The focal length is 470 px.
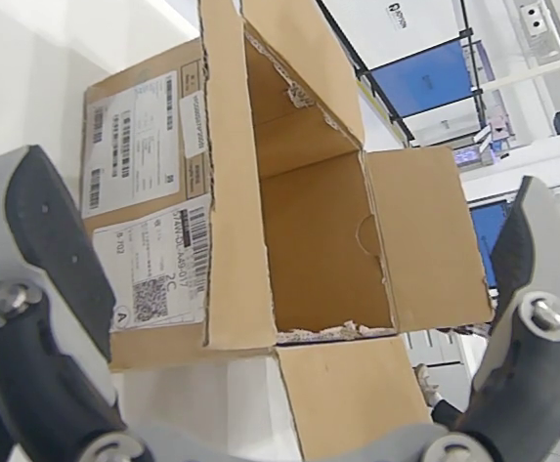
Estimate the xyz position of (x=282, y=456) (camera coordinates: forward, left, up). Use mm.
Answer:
(600, -4, -270)

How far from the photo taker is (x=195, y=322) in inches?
11.93

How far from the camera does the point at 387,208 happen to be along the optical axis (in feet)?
1.976

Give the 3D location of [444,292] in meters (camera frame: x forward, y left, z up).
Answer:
(0.576, -0.198, -0.074)

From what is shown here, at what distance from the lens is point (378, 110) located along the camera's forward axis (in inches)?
178.89

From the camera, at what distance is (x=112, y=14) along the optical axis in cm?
44.1

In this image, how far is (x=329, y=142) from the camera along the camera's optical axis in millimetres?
570

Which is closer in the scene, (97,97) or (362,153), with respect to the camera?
(97,97)

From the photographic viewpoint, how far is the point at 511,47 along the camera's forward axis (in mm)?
5774

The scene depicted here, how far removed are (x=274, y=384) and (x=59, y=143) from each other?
398 millimetres

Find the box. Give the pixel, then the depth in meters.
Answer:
(315, 191), 0.627 meters

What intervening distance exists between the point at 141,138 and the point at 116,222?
0.066 m

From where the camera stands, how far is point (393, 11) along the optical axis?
3333 millimetres

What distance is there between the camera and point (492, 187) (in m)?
5.785

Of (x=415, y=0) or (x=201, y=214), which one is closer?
(x=201, y=214)

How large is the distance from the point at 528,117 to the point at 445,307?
6.421 m

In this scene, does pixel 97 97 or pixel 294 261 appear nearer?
pixel 97 97

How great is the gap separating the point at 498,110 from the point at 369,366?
651.8 cm
